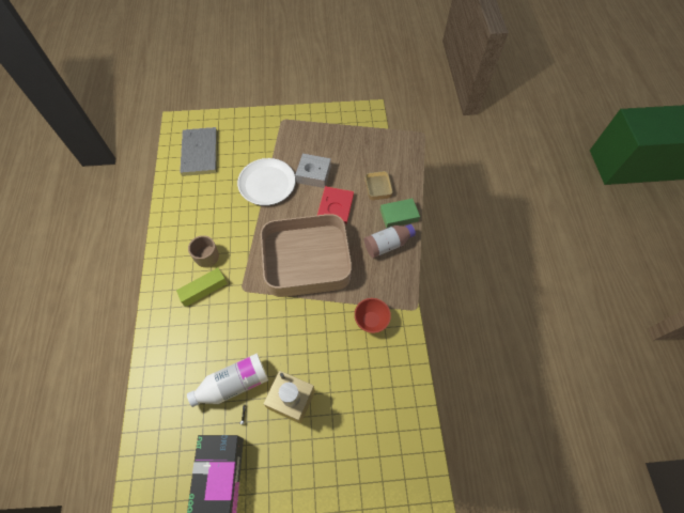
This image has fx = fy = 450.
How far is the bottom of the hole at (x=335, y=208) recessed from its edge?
6 mm
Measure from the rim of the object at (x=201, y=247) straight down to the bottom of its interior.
44 mm
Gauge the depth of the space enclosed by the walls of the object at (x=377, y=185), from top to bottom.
16 mm
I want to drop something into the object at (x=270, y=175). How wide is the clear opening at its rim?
143 mm
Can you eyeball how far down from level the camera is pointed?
63 degrees
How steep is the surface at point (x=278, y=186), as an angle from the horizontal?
0 degrees
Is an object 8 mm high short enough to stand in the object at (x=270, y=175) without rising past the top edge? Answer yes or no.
Yes
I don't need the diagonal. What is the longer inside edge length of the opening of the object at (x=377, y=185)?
72 mm
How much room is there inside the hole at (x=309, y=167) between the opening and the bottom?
20 mm
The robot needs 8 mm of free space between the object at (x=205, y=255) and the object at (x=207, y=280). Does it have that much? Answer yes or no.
Yes
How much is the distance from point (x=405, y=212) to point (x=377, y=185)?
119 mm
